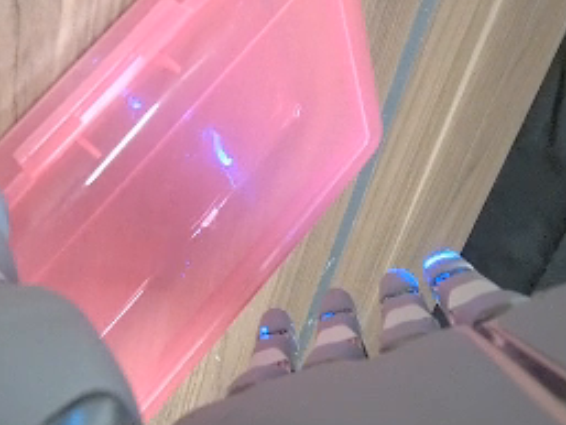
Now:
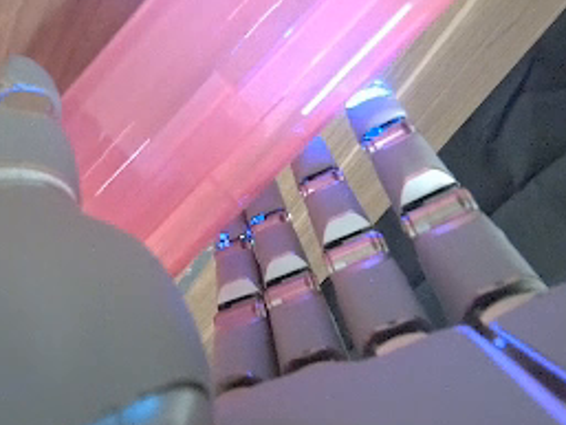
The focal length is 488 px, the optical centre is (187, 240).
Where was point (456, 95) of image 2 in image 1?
[496, 121]
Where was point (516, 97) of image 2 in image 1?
[559, 101]
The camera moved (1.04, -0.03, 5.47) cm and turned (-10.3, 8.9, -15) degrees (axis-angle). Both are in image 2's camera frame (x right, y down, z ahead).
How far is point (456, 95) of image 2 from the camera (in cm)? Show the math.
Same point in image 1: (496, 121)
Lens distortion: small, but non-square pixels can throw off triangulation
Depth ≈ 43.0 cm
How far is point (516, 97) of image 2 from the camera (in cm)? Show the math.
Same point in image 1: (559, 101)
Lens distortion: small, but non-square pixels can throw off triangulation
Depth ≈ 53.0 cm
